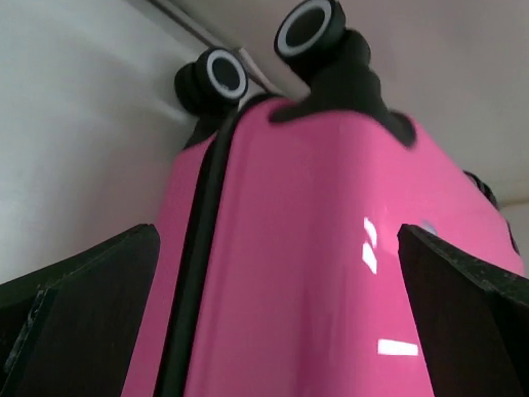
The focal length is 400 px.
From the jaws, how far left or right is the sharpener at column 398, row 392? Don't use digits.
sharpener not found

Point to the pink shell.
column 300, row 275

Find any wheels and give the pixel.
column 311, row 27

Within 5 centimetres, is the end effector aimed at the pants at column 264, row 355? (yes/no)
no pants in this image

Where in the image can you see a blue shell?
can't see any blue shell

